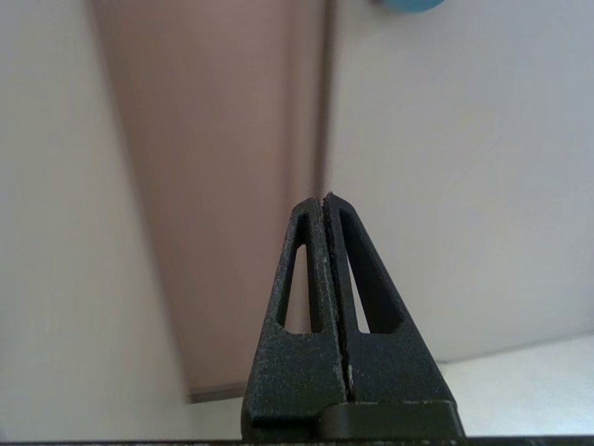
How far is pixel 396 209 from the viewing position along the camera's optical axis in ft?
2.289

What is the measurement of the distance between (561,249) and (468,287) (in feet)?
0.679

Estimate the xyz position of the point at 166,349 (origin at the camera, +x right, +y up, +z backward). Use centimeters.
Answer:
(-24.4, -23.5, -74.0)

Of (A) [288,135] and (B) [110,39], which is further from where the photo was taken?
(A) [288,135]

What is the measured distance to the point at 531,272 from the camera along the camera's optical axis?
890 millimetres

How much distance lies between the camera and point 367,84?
1.817 ft

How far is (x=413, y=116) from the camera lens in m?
0.596

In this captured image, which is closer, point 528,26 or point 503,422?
point 528,26

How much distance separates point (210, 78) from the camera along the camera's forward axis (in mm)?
553

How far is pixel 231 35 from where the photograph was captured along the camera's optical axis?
52.7cm

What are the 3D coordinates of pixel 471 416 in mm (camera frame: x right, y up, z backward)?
(408, -453, -948)

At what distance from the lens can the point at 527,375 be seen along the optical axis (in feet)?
3.387

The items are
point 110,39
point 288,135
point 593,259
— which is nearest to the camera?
point 110,39

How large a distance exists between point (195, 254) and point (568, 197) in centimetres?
70.0

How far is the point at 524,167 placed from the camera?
0.699 m

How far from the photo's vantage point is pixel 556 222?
31.72 inches

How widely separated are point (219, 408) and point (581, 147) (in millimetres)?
893

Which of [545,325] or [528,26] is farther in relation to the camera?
[545,325]

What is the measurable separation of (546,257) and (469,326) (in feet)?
0.772

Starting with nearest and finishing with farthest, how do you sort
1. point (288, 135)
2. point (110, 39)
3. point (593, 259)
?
point (110, 39) → point (288, 135) → point (593, 259)

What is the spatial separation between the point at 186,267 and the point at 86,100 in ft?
1.277

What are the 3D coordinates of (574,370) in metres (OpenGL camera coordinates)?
(0.712, -0.378, -1.047)

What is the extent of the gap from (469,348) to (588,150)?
55.3 centimetres
